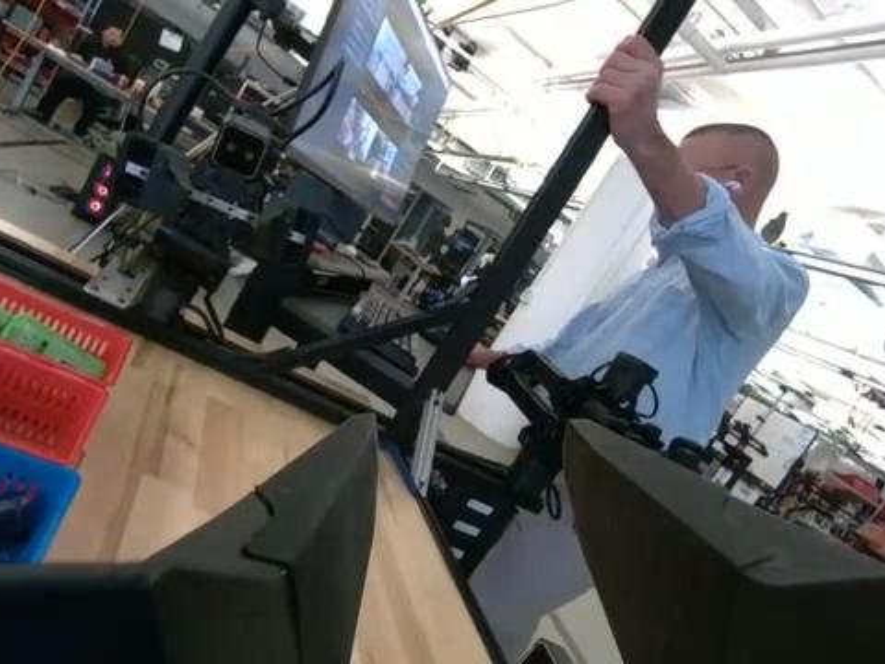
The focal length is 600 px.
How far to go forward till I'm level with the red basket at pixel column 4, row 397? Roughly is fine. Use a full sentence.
Projected onto the approach axis, the distance from the fingertips to the red basket at pixel column 4, row 397 comes to 22 cm.
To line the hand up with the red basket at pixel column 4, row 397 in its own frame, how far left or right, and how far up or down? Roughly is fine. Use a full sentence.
Aligning the claw with the red basket at pixel column 4, row 397 in gripper coordinates takes 25 cm left and 10 cm down.
